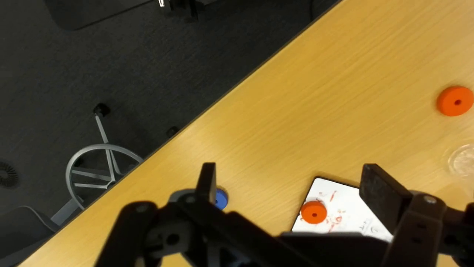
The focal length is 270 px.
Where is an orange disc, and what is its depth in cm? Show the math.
Pixel: (456, 96)
Edges: (455, 86), (455, 115)
Apparent size = 115 − 86 = 29 px
Actual size ≈ 3.6 cm
Distance = focal length × actual size ÷ apparent size = 270 × 3.6 ÷ 29 = 33.5 cm
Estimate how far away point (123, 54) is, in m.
1.332
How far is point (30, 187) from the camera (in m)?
1.757
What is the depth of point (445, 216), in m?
0.110
